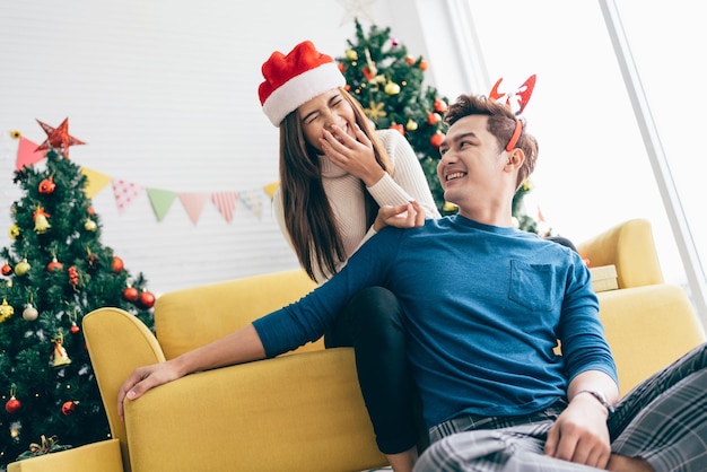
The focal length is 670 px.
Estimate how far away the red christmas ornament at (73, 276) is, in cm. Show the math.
Edge pixels: (72, 265), (75, 290)
Real size: about 9.7 cm
Size in the image = sqrt((75 - 72)^2 + (290 - 265)^2) = 25 px
Depth = focal length * real size / size in the image = 670 * 9.7 / 25 = 260.0 cm
